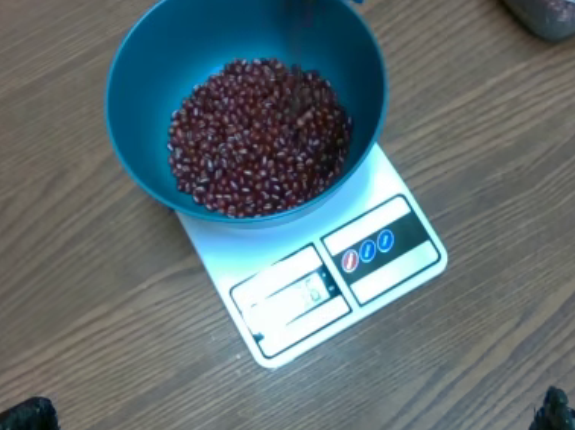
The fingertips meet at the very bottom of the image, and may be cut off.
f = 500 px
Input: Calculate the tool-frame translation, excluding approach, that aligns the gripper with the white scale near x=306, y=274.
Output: Right 2mm and down 91mm.
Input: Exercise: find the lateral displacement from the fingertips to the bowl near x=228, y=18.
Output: Left 51mm.
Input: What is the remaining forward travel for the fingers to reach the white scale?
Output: ~231mm.
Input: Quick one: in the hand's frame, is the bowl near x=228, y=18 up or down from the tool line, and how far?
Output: Up 69mm.
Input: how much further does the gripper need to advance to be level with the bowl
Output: ~300mm.
